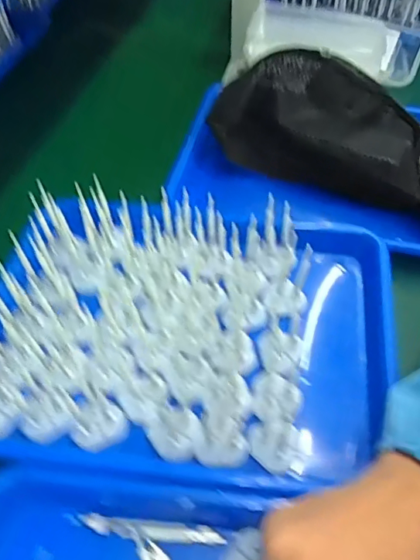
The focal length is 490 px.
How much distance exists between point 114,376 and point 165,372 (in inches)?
1.51

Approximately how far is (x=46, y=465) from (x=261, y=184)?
0.36 meters

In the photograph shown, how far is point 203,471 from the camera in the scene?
12.88 inches

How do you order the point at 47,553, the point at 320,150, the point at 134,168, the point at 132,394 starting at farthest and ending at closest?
the point at 134,168 → the point at 320,150 → the point at 132,394 → the point at 47,553

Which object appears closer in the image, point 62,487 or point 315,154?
point 62,487

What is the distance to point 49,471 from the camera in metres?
0.33

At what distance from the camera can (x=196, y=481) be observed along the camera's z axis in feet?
1.05

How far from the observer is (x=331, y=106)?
1.721 feet

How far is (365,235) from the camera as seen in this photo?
448mm

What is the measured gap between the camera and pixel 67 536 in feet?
1.07

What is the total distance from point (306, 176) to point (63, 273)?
0.27 meters

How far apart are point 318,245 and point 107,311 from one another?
0.664 ft

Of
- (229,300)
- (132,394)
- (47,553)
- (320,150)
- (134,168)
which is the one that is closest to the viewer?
(47,553)

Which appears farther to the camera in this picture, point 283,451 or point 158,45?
point 158,45

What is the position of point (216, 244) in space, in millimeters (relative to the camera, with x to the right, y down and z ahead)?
(7, -32, 452)

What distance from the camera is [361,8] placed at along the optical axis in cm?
79.6

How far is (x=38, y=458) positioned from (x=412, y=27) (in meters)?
0.78

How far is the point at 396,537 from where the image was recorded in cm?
24.6

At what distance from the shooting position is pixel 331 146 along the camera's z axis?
1.650 feet

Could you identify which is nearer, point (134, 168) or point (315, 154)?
point (315, 154)

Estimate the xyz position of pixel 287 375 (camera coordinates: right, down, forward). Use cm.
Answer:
(6.2, 7.6, 38.3)

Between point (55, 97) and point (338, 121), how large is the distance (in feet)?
1.98

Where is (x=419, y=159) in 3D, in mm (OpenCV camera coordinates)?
(221, -125, 501)
